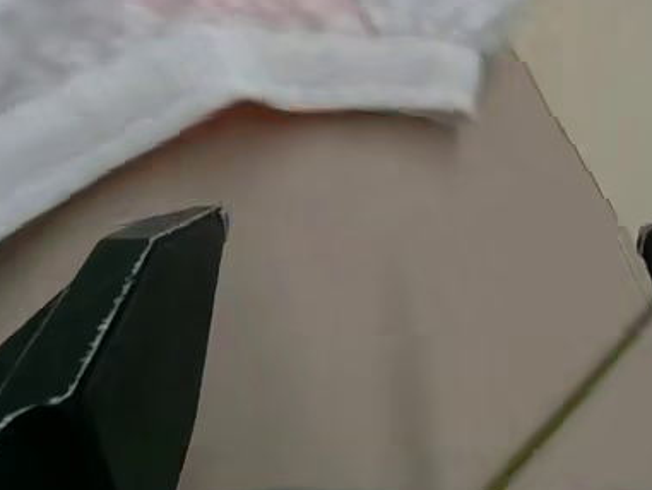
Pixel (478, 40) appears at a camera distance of 9.9 in.
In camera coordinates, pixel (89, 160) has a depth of 6.8 in.
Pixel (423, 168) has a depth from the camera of 9.6 in.
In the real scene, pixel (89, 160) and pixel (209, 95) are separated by 1.5 in, point to point.
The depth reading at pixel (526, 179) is 10.7 in.
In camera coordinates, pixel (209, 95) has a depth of 7.6 in.
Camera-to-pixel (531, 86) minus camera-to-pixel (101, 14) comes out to 4.4 in.
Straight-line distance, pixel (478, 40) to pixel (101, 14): 5.4 in.
